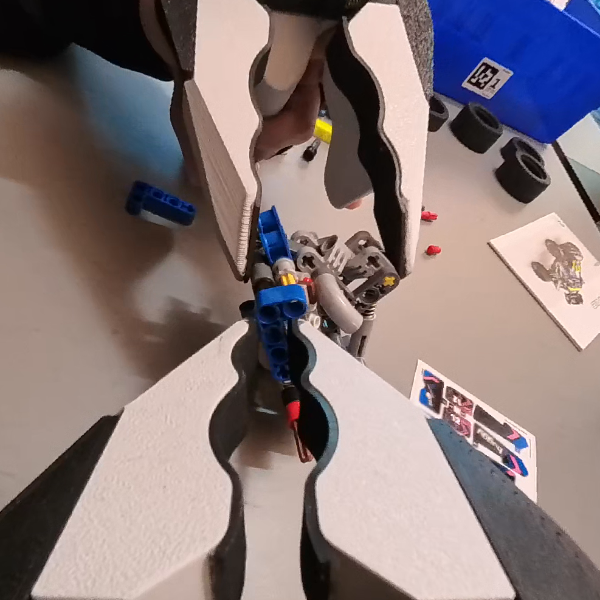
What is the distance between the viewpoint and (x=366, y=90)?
19.3 cm

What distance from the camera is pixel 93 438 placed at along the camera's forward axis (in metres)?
0.08

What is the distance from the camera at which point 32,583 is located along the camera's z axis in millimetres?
58

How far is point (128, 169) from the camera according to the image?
0.816ft

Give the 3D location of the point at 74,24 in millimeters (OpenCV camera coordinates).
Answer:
(-110, -129, 252)

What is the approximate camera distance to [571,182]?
0.60 meters

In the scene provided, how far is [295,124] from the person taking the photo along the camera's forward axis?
0.810 feet

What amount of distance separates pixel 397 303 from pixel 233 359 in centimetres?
19.6

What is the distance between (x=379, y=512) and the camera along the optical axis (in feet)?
0.24

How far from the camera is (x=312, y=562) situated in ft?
0.53

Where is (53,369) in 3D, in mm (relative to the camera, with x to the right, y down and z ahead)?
(-89, 26, 168)

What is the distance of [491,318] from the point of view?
0.33 metres

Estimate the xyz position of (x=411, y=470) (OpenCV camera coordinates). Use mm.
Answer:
(19, 29, 81)
